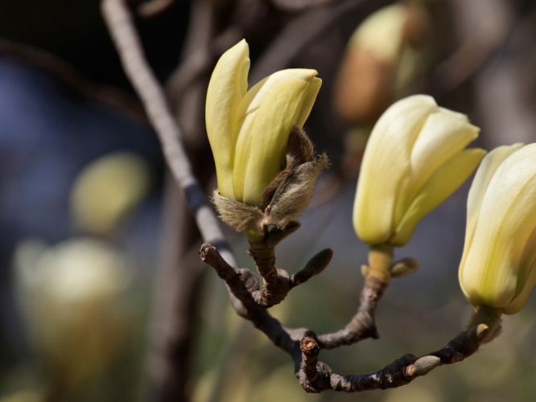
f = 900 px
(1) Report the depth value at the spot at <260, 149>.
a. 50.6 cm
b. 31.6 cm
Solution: b
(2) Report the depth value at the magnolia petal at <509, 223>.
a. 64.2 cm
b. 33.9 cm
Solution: b
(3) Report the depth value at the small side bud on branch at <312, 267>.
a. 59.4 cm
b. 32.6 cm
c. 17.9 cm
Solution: b
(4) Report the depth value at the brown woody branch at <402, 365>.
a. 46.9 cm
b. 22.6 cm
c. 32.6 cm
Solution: c
